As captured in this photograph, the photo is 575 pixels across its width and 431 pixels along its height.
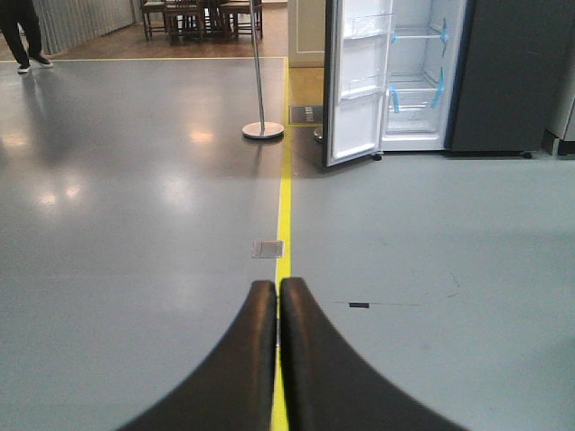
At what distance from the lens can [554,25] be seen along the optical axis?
2100 mm

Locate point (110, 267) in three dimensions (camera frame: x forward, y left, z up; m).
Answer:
(1.645, 0.651, -0.193)

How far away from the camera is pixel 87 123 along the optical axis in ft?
10.398

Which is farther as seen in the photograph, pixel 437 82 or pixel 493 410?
pixel 437 82

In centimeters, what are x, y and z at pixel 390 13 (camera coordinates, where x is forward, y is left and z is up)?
(203.4, -46.9, 92.8)

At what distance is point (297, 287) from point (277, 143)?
263.1 cm

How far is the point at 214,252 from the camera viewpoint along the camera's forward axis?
1712 millimetres

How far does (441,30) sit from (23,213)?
228.7 cm

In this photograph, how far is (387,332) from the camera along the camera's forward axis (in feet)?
4.414

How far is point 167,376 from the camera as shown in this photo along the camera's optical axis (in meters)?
1.218

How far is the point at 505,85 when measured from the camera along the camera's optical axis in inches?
88.33

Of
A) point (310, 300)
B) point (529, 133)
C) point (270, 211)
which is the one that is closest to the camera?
point (310, 300)

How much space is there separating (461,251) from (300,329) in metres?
1.722

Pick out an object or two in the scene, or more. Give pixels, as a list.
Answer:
- person [20,35]

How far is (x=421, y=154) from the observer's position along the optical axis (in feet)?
8.147

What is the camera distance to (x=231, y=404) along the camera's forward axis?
6.5 centimetres

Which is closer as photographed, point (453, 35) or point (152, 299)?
point (152, 299)

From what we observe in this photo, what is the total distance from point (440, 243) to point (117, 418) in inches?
48.85
